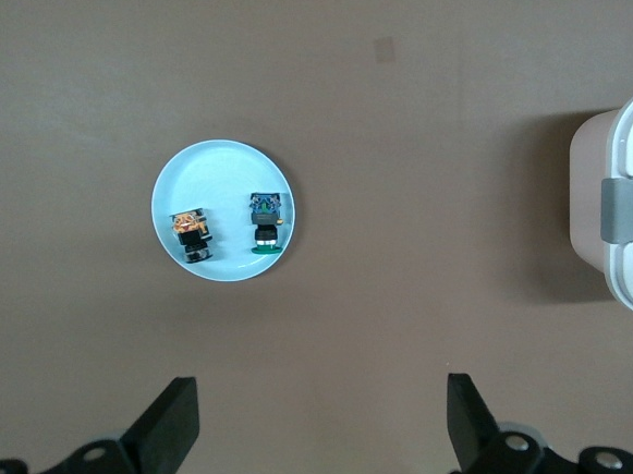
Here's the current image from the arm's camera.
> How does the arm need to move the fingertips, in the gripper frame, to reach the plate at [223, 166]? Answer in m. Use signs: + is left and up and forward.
[0.157, 0.103, 0.393]
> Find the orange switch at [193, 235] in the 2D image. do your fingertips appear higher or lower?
lower
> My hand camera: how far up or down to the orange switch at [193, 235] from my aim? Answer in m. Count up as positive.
0.014
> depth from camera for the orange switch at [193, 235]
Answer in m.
0.537
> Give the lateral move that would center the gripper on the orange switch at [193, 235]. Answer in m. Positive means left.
0.193
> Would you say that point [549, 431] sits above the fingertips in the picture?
no
